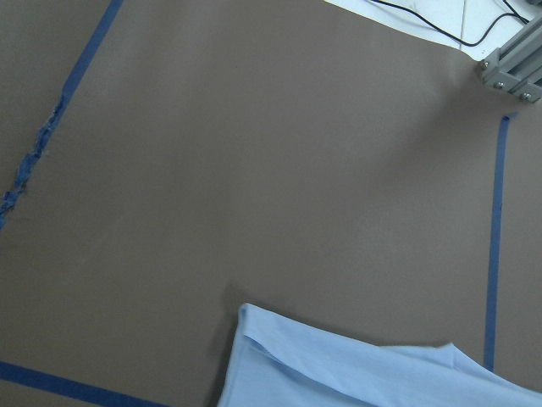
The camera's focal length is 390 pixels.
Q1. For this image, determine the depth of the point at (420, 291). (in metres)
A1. ~0.337m

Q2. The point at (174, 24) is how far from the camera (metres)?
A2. ~0.363m

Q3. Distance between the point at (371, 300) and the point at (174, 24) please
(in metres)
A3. ~0.302m

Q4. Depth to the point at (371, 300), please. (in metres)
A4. ~0.325m

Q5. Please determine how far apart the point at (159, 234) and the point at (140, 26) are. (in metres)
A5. ~0.193m

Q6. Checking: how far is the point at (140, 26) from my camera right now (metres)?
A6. ~0.355m

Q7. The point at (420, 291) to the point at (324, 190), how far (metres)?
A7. ~0.119m

